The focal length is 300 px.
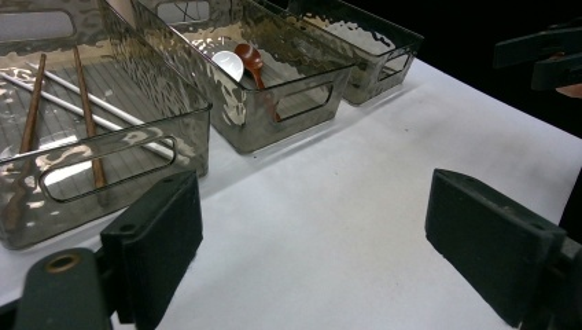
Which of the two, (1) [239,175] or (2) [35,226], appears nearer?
(2) [35,226]

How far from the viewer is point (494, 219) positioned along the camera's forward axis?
68mm

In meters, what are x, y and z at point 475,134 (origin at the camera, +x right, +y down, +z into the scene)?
(0.270, -0.046, 0.432)

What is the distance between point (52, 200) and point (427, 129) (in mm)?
417

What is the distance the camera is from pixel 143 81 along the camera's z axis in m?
0.331

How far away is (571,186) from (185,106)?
0.476 metres

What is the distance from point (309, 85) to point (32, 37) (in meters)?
0.320

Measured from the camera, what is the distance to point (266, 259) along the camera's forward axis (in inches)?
9.09

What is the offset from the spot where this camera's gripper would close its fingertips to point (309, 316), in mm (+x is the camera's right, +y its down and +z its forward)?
(3, 97, 92)

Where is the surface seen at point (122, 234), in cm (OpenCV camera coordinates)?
(-3.6, 1.5, 6.4)

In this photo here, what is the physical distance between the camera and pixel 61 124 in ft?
0.940

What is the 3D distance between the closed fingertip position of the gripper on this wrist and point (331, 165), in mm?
212

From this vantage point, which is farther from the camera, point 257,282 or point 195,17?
point 195,17

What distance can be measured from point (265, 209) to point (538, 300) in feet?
0.708

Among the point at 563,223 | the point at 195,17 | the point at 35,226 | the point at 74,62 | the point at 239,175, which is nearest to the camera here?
the point at 35,226

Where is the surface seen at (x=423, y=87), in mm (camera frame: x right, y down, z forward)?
(229, -135, 512)

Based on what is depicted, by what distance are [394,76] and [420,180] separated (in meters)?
0.195

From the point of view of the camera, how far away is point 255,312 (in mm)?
201

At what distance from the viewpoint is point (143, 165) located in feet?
0.885

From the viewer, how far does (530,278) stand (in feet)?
0.200

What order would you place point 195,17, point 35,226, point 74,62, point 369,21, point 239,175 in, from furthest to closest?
1. point 369,21
2. point 195,17
3. point 74,62
4. point 239,175
5. point 35,226

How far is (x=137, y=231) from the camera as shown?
0.065 m

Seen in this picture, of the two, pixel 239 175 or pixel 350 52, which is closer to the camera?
pixel 239 175

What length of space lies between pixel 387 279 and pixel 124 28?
35.9 cm

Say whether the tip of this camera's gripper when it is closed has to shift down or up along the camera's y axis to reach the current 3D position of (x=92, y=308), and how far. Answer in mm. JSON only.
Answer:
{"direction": "down", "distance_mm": 16}

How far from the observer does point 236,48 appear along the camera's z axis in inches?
16.91

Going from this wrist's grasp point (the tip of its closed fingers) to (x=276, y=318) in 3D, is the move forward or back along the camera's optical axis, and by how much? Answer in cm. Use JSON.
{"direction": "forward", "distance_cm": 8.8}
